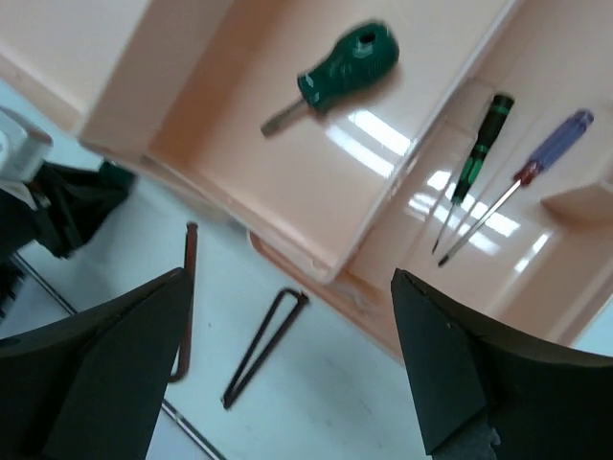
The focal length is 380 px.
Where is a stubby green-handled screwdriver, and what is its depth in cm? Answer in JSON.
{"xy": [365, 55], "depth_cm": 21.3}
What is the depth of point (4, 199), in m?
0.307
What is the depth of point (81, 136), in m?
0.166
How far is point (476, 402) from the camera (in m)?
0.079
